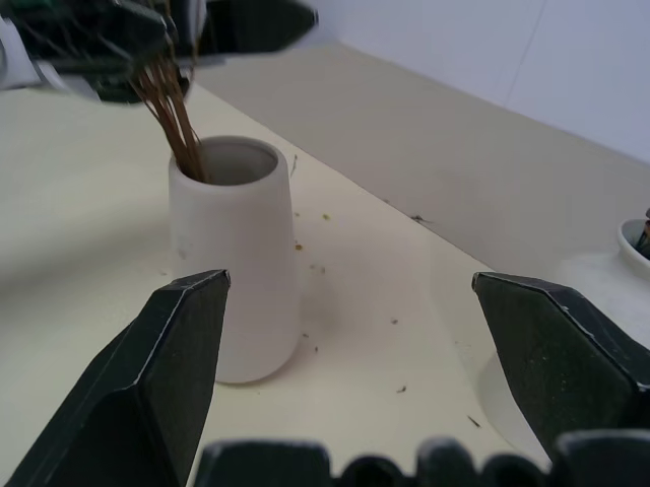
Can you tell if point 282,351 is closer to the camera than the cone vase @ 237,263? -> no
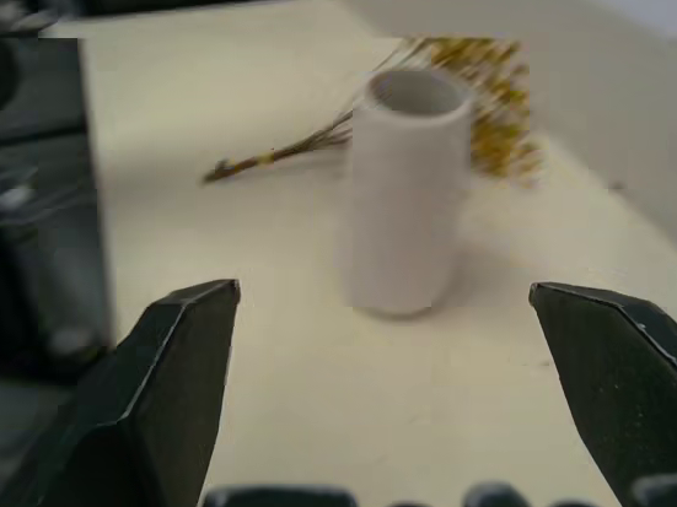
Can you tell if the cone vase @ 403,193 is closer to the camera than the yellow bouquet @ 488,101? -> yes
